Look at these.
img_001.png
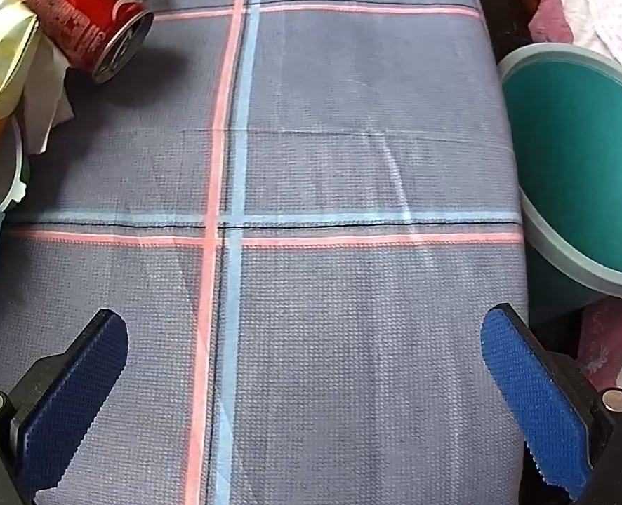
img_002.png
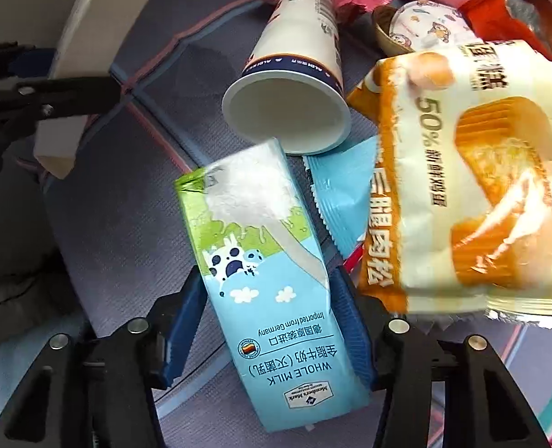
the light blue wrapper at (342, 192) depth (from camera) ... 132mm
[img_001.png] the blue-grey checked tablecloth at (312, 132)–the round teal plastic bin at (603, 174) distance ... 377mm
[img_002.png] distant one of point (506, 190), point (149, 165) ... Point (149, 165)
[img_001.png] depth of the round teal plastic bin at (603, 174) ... 398mm
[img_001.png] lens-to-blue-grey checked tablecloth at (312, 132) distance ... 211mm
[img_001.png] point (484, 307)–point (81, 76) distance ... 262mm
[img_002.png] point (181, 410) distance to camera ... 128mm
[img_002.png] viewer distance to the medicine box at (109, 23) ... 79mm
